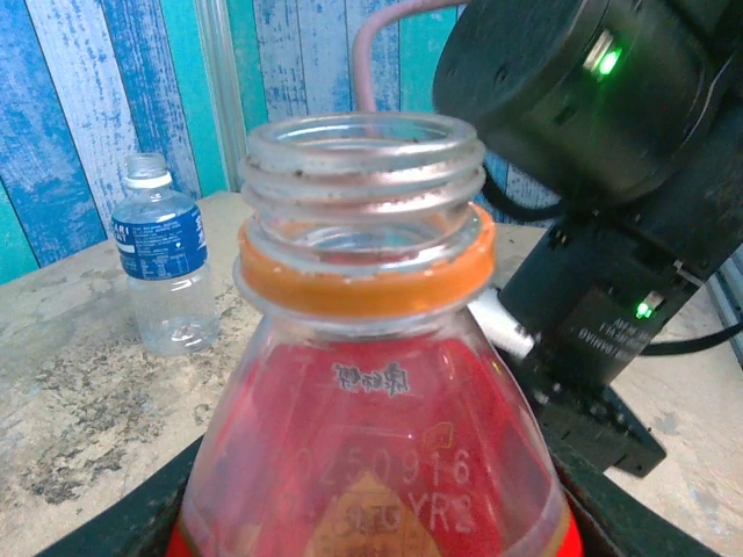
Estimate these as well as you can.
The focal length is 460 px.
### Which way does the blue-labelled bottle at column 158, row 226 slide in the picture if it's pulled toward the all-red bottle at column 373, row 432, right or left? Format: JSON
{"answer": "right"}

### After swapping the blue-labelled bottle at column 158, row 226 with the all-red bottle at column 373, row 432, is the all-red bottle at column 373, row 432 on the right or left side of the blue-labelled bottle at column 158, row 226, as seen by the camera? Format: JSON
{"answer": "left"}

